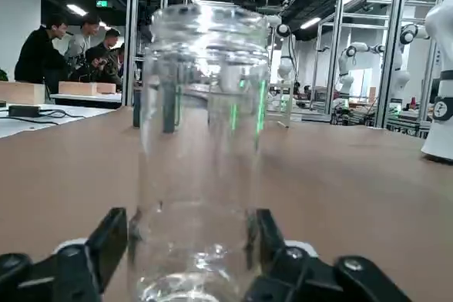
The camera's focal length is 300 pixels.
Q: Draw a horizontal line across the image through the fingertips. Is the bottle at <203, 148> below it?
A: no
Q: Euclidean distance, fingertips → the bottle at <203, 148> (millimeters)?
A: 63 millimeters
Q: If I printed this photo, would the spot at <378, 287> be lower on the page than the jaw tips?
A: yes
